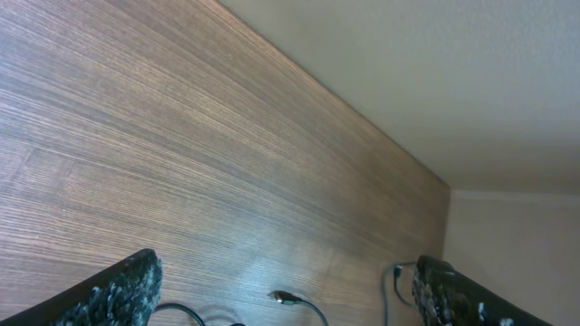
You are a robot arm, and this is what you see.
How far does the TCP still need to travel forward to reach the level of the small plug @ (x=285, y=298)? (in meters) roughly 0.26m
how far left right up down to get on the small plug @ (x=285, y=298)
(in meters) left: 0.01m / down: 0.34m
